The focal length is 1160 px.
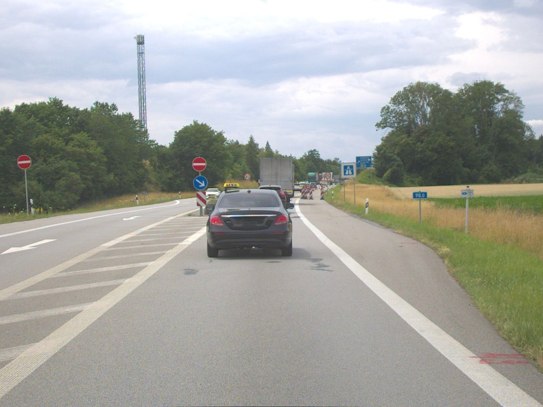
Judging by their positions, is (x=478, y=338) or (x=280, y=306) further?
(x=280, y=306)

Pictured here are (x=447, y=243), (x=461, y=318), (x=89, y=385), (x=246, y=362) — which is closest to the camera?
(x=89, y=385)

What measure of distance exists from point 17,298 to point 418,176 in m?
29.7

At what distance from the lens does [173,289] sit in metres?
17.0

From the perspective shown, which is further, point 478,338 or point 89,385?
point 478,338

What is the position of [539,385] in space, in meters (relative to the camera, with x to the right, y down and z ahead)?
(2.04, 1.38, 8.87)

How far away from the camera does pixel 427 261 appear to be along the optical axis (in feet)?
75.3

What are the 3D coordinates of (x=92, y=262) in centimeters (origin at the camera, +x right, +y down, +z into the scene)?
(-355, 115, 2295)

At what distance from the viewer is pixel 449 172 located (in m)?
43.6

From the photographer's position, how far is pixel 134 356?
1024 cm

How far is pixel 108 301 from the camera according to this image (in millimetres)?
15106

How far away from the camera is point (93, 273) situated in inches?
784

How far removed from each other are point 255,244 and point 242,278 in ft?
14.2

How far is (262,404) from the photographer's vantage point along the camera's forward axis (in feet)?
26.9

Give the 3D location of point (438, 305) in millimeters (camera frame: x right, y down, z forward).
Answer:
(2132, 1286, 14857)

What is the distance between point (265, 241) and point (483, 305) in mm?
8869

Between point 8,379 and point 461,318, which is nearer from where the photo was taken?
point 8,379

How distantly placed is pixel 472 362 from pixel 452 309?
14.3 ft

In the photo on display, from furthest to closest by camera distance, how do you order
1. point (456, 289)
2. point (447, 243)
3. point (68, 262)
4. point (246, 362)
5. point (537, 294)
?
1. point (447, 243)
2. point (68, 262)
3. point (456, 289)
4. point (537, 294)
5. point (246, 362)

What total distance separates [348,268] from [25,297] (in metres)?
7.38

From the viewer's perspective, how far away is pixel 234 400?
8.18m

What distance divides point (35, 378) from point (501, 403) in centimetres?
358

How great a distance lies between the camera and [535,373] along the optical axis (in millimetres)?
9439
